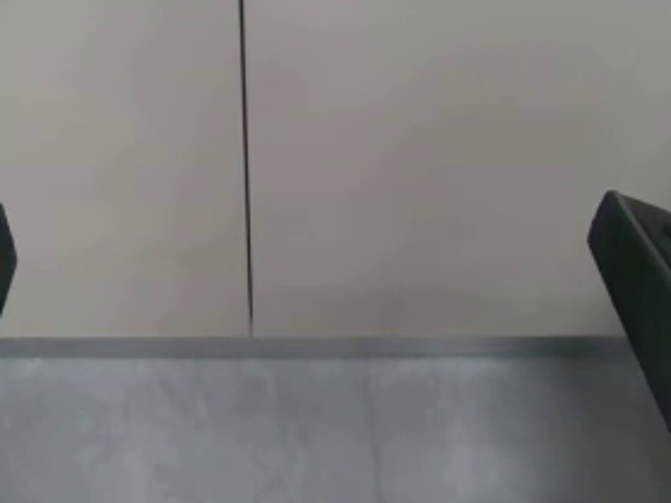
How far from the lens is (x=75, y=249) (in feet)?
1.96

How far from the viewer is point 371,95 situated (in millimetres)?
517

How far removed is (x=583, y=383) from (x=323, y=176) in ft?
1.37

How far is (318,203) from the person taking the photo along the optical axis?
0.59 m

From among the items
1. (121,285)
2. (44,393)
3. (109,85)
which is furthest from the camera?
(44,393)

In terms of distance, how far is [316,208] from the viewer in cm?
59.2

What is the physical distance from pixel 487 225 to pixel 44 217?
339 millimetres

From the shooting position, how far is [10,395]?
2.454ft

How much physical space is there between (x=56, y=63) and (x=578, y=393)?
607mm

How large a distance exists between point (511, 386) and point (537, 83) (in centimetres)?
38.9

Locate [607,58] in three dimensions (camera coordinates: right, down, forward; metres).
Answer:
(0.169, -0.122, 0.518)

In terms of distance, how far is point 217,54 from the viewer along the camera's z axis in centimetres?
48.1

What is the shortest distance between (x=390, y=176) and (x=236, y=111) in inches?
4.97

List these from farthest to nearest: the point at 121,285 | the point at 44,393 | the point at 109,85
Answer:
the point at 44,393
the point at 121,285
the point at 109,85

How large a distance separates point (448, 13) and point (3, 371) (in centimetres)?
56.5

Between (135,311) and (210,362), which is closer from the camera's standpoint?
(135,311)

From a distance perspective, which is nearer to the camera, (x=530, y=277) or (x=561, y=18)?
(x=561, y=18)

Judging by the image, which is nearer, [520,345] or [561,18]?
[561,18]

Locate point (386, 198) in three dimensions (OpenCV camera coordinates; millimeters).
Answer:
(34, -40, 593)

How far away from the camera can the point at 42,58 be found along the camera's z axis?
0.47m

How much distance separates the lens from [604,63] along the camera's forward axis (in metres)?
0.52

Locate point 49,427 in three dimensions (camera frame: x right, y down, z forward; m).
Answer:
(-0.280, 0.171, 0.734)

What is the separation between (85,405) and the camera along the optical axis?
0.75 m
